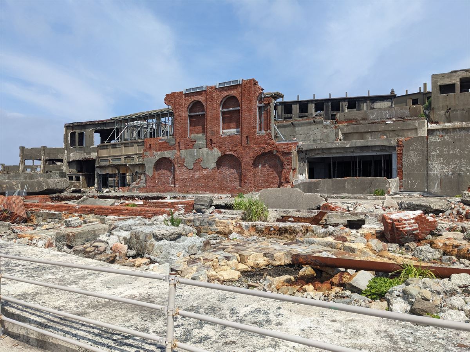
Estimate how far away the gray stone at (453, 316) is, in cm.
326.2
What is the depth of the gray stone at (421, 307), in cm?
325.6
